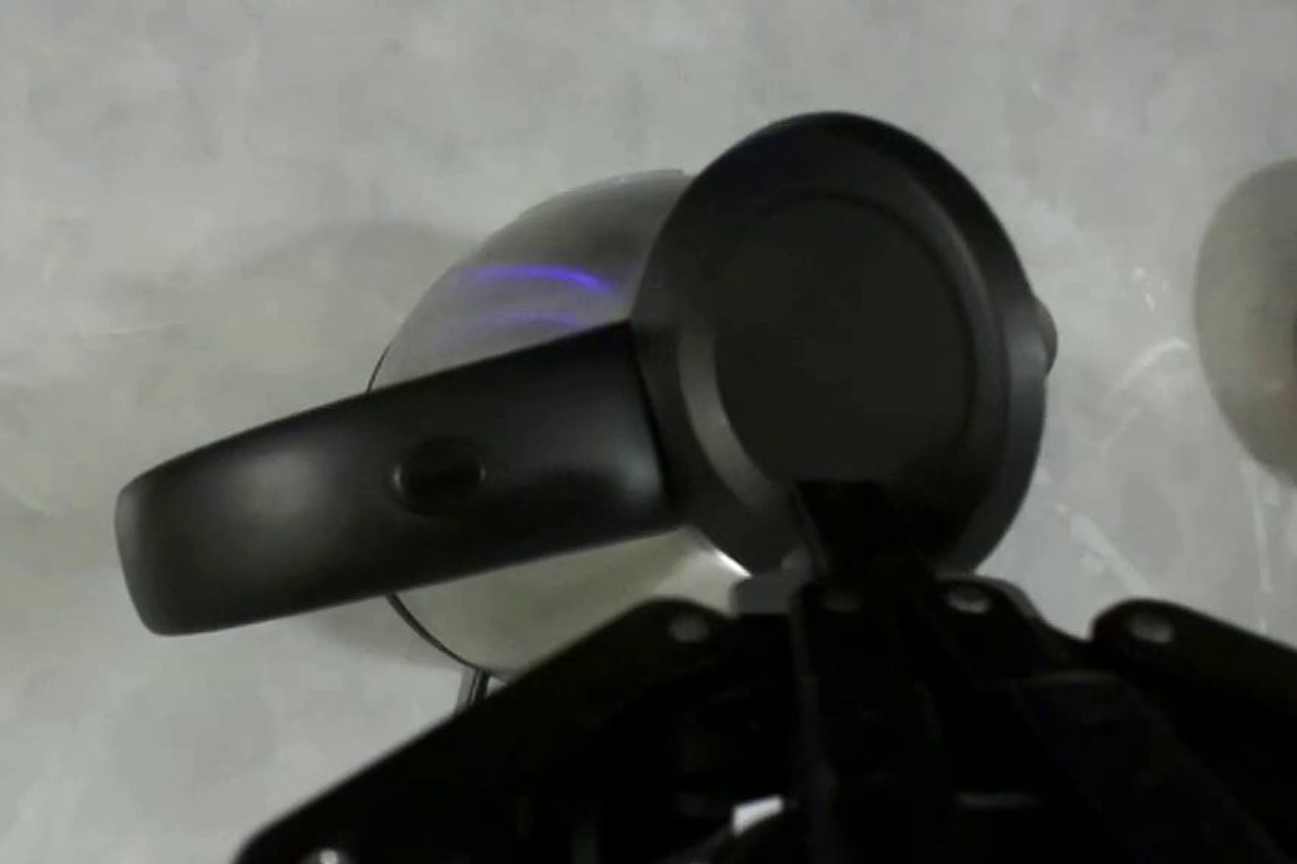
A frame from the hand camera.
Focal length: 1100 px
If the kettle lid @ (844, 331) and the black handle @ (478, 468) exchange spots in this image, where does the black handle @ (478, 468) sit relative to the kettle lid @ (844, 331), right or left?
Right
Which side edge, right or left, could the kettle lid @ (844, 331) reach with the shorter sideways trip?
Right
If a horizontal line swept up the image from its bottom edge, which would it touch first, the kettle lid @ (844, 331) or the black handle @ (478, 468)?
The black handle
